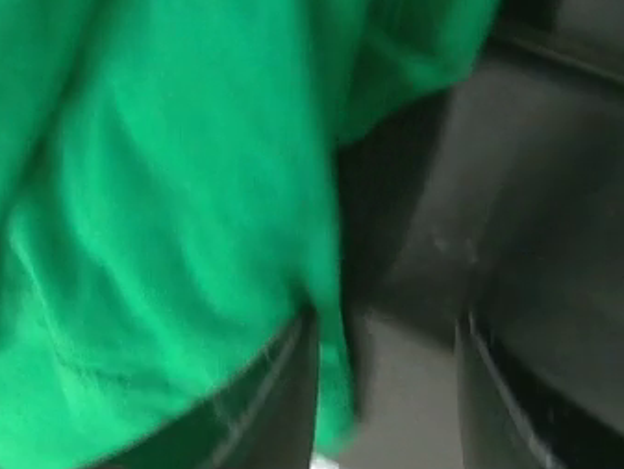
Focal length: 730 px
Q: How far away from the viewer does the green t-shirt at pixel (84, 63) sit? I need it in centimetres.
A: 14.2 cm
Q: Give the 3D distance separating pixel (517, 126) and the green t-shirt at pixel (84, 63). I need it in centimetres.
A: 8.2 cm
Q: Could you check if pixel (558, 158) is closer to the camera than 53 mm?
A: no
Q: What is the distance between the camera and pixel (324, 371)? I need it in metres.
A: 0.160 m
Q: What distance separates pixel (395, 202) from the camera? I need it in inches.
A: 5.6 in
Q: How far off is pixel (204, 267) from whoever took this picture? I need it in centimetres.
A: 14.5 cm
